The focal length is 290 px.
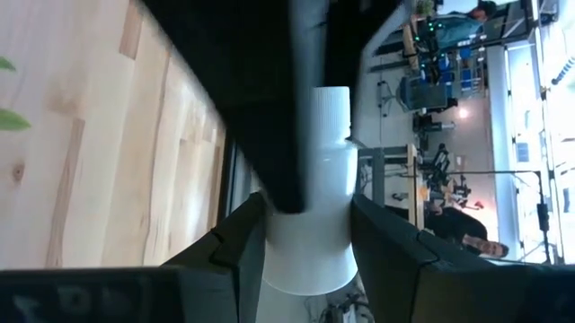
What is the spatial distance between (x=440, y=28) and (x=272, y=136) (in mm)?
3794

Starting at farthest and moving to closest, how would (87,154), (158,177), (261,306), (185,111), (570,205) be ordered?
1. (570,205)
2. (261,306)
3. (185,111)
4. (158,177)
5. (87,154)

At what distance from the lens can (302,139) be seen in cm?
7.7

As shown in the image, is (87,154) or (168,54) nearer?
(87,154)

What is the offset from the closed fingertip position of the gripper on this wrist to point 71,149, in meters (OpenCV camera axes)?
(-0.245, -0.029, 0.205)

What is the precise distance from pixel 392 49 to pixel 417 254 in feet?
12.242

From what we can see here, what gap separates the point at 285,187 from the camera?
8.5 centimetres

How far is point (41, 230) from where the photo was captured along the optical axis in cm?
29.0

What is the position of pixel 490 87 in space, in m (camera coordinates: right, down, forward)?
(2.724, -0.952, 3.835)

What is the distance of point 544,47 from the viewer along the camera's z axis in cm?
344.1

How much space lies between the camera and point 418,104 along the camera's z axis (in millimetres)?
3636

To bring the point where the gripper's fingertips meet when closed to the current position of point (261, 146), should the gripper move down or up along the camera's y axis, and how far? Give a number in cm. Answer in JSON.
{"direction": "up", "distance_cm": 2.2}

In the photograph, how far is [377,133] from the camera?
3965mm

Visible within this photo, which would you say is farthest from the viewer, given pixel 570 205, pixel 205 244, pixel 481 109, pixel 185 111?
pixel 481 109

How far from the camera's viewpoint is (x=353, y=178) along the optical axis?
96 mm

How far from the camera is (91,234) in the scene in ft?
1.077

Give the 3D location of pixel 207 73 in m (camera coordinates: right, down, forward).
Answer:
(-0.020, -0.022, 0.075)

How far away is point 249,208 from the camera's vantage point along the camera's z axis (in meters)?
0.090

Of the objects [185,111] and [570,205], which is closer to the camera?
[185,111]

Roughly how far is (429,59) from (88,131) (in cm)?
384.3

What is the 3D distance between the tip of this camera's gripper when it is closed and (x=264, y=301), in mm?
2139

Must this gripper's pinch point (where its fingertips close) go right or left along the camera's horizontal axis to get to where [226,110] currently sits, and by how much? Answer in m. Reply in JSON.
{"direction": "left", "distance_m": 0.026}

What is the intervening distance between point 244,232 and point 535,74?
4.829 meters

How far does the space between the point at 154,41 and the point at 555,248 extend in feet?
14.922

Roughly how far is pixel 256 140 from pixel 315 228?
0.117 ft

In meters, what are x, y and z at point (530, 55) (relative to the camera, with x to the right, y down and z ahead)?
(3.081, -1.309, 3.632)

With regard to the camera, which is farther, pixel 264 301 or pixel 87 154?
pixel 264 301
